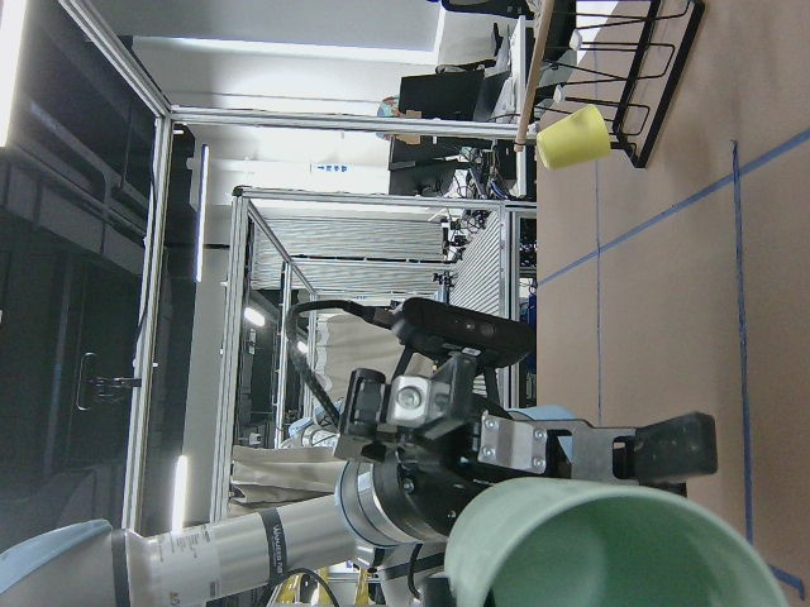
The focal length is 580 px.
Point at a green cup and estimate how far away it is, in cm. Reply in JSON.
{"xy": [552, 543], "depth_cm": 24.9}
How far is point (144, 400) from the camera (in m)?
1.317
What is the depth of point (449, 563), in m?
0.198
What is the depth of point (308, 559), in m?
0.481
